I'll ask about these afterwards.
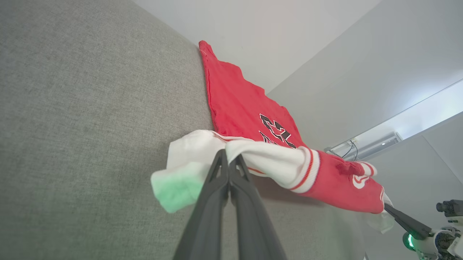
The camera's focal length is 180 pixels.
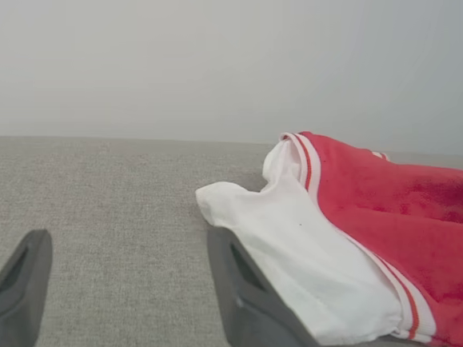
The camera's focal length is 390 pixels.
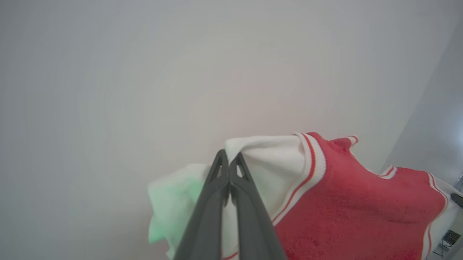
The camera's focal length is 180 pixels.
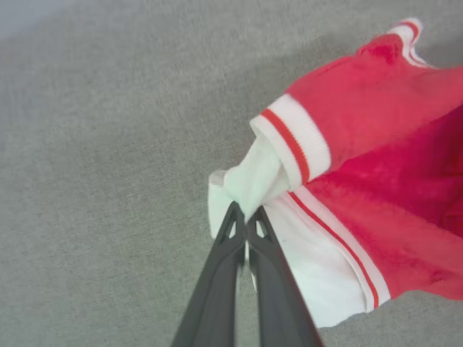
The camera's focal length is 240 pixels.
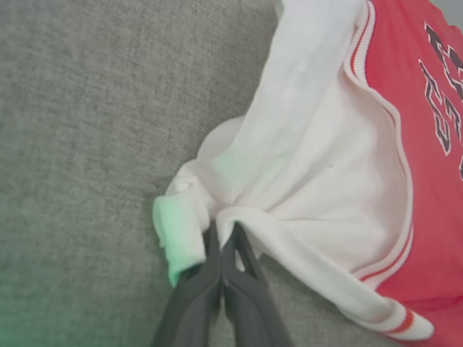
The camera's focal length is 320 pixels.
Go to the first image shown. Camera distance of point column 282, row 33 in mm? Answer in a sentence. Its depth is about 590 mm.
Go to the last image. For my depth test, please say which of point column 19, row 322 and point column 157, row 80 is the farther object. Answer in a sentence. Point column 157, row 80 is further away.
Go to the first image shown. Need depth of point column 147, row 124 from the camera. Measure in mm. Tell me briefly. Looks like 194 mm.
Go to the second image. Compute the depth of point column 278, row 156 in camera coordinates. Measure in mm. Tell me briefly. Around 285 mm.
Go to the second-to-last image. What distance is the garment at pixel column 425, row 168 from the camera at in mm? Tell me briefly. About 149 mm from the camera.
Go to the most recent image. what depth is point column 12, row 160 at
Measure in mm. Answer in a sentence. I'd estimate 68 mm.
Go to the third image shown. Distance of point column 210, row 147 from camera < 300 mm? yep
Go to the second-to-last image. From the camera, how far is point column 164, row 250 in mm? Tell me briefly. 188 mm.
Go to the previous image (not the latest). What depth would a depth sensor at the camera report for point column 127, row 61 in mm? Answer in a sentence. That's 199 mm.
